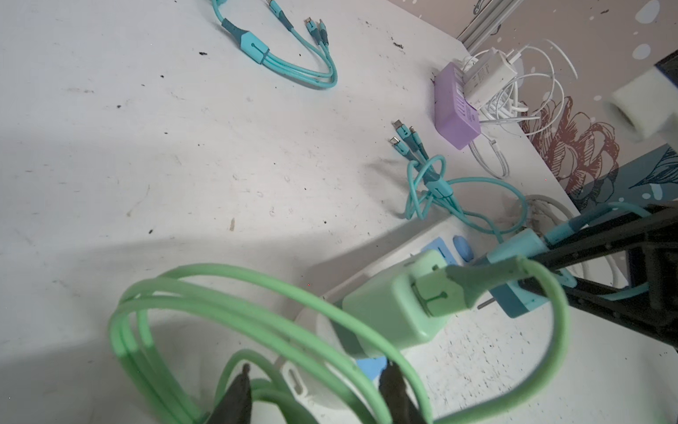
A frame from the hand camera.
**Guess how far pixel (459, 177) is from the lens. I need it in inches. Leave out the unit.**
14.8

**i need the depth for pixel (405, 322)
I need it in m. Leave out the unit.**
0.122

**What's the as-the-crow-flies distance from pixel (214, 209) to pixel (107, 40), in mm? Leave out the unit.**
125

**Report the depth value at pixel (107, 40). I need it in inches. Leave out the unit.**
6.9

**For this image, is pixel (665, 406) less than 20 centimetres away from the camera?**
nope

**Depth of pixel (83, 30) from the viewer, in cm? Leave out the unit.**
16.9

